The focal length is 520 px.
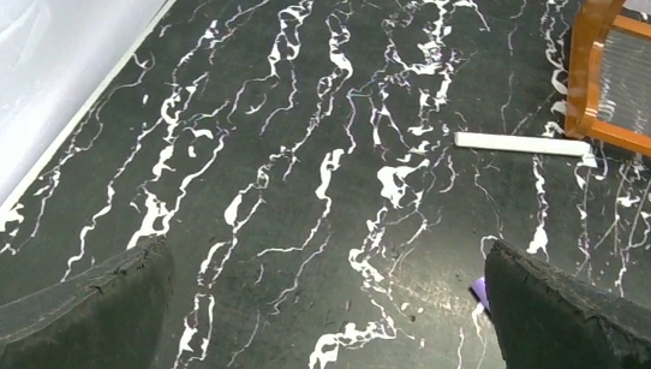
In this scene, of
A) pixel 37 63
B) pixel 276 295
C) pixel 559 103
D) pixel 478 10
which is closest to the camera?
pixel 276 295

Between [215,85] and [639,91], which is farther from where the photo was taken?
[639,91]

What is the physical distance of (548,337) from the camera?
10.5cm

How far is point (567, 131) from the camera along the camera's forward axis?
18.30 inches

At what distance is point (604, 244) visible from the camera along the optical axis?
0.414 metres

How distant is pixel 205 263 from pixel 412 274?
15.0cm

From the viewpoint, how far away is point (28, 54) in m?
0.384

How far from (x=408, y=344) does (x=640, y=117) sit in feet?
1.099

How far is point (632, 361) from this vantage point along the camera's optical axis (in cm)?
7.5

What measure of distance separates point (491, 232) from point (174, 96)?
288 mm

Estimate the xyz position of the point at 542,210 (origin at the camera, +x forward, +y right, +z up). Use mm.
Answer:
(425, 180, -22)

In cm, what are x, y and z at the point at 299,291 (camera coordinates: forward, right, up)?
(36.6, -1.8, -7.5)

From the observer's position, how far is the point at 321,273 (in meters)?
0.375

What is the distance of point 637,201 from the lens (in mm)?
441

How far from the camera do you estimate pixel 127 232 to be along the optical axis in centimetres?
37.7

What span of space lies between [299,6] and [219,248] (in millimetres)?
279

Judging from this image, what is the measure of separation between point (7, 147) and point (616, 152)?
1.676 ft

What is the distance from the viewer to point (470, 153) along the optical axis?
0.451 m

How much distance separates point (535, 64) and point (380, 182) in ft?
0.753

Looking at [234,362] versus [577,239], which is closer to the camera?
[234,362]

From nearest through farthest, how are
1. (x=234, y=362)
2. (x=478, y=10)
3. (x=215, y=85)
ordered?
(x=234, y=362)
(x=215, y=85)
(x=478, y=10)

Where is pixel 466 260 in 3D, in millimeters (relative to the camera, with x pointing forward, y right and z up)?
(393, 108, -58)
